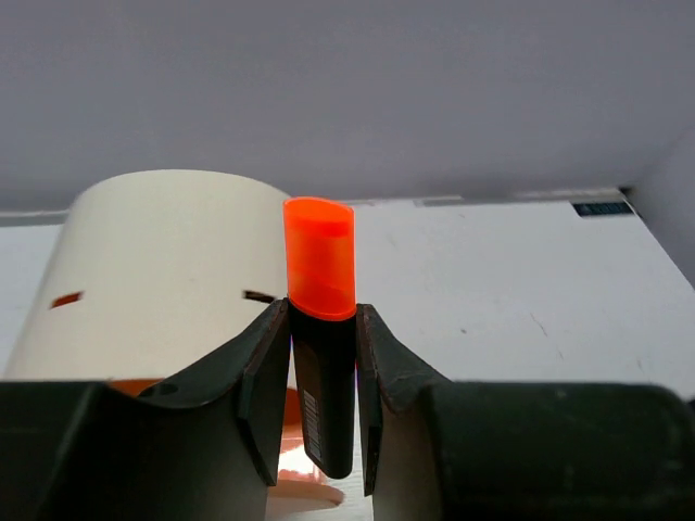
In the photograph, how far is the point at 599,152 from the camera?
68.7cm

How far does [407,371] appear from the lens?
8.5 centimetres

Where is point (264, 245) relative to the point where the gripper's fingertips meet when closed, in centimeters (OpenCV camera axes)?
(-4.6, -3.0, 14.5)

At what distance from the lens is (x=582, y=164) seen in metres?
0.705

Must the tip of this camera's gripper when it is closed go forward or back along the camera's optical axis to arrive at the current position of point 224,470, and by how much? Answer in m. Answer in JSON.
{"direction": "back", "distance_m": 0.084}

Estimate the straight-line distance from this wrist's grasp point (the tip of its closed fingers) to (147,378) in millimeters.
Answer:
123

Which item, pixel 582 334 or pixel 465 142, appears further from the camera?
pixel 465 142

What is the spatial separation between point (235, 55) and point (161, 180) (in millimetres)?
246

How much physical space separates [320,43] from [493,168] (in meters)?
0.350

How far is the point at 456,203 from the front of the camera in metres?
0.702

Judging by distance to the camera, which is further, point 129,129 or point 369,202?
point 369,202

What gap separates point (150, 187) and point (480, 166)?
0.527m

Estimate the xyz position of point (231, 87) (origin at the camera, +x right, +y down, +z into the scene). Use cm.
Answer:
(-12.7, -21.0, 50.3)

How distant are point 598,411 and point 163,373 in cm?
22.3

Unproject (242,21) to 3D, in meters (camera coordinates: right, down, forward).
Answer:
(-0.102, -0.256, 0.445)

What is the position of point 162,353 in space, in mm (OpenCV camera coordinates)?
(-95, 47, 227)

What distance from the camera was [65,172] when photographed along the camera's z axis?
56.1 centimetres

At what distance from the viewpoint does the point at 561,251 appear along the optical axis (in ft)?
2.147

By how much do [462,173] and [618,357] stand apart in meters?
0.341

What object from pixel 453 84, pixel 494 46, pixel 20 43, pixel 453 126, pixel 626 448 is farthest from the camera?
pixel 453 126

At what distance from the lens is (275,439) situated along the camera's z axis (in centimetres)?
10.7

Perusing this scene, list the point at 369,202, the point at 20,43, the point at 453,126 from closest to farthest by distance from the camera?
1. the point at 20,43
2. the point at 453,126
3. the point at 369,202

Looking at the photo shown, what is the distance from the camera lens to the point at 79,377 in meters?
0.217

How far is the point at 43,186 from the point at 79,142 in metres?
0.100

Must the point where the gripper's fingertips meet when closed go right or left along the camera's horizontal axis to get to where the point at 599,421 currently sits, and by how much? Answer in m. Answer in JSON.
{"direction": "right", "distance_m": 0.025}

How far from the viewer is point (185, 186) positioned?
0.300m

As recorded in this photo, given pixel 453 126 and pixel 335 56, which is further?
pixel 453 126
